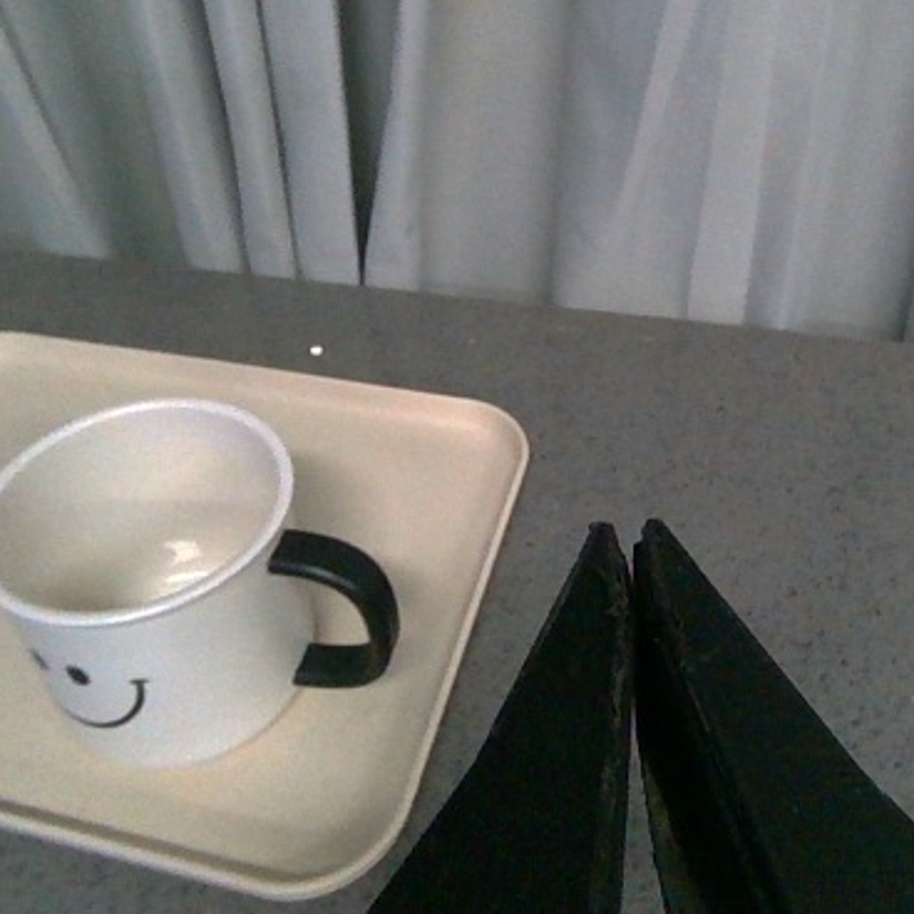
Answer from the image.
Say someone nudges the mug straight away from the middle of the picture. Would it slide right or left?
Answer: Left.
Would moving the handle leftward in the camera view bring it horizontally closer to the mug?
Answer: Yes.
